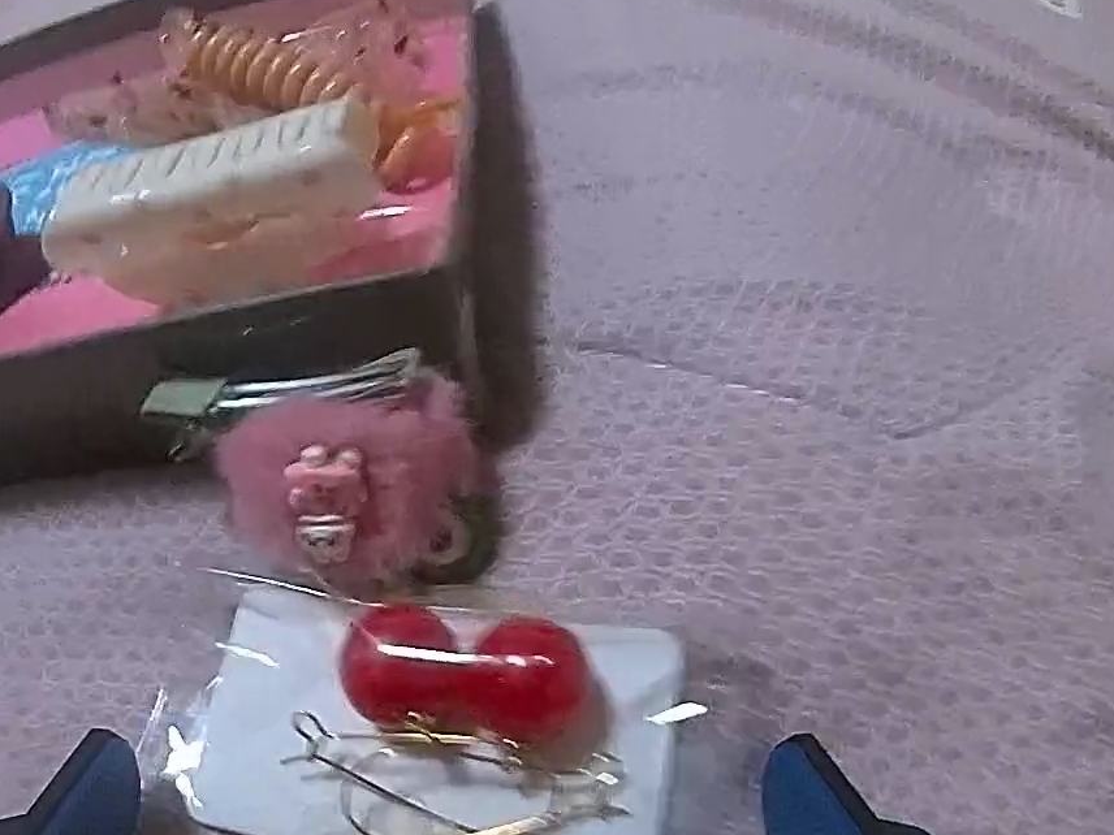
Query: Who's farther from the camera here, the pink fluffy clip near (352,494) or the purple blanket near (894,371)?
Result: The purple blanket sits farther back.
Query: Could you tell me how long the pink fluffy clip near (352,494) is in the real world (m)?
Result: It's 0.039 m long.
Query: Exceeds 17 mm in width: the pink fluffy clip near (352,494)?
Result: yes
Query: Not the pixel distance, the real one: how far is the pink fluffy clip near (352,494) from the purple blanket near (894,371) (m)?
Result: roughly 0.106 m
